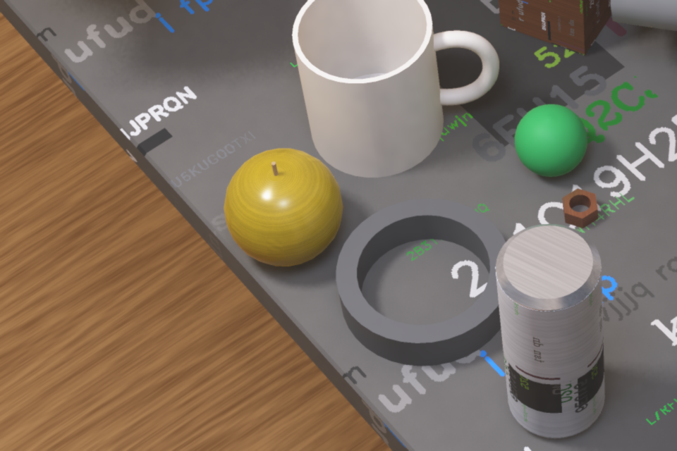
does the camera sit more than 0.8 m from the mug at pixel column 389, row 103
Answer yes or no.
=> Yes
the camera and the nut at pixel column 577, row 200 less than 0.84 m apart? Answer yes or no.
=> No
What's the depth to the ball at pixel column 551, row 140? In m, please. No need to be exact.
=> 1.2 m
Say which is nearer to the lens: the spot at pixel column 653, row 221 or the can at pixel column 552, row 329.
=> The can at pixel column 552, row 329
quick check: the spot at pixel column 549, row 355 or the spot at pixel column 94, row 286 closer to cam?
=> The spot at pixel column 549, row 355
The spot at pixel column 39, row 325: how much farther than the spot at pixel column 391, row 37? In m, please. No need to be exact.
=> 1.1 m
